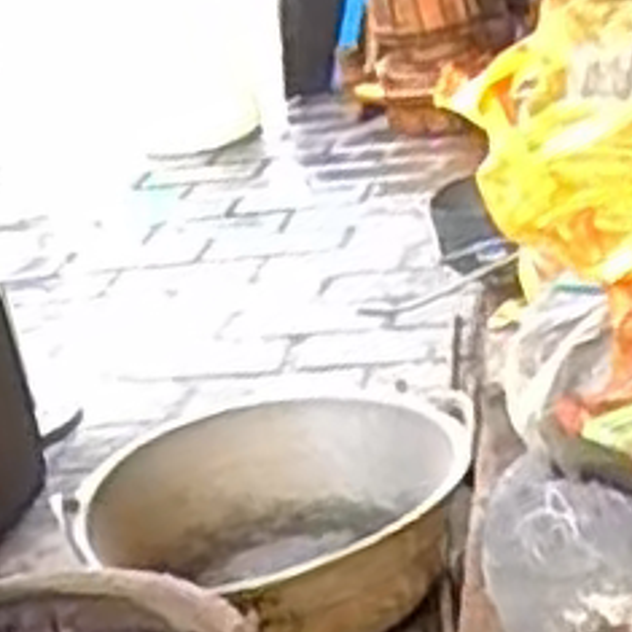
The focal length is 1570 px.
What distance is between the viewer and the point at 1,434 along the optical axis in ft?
5.882

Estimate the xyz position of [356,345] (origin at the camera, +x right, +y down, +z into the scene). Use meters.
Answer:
(0.058, 0.042, 2.217)

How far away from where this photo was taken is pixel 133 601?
134.7 centimetres

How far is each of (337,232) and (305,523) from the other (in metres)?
1.165

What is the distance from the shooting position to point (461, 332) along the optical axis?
85.21 inches

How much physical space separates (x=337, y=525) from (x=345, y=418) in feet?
0.400

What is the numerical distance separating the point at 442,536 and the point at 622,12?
54.6cm

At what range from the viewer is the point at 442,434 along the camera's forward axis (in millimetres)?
1638

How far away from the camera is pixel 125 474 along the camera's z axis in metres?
1.712

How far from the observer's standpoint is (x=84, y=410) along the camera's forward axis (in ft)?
7.194

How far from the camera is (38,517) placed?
76.85 inches

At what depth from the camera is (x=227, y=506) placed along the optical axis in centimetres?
174.1

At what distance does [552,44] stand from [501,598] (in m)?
0.696

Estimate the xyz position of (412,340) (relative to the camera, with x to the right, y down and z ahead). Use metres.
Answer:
(0.136, 0.034, 2.201)

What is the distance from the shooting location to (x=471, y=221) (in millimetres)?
1848

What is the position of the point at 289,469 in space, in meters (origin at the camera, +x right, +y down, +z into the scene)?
(-0.029, 0.169, 1.734)
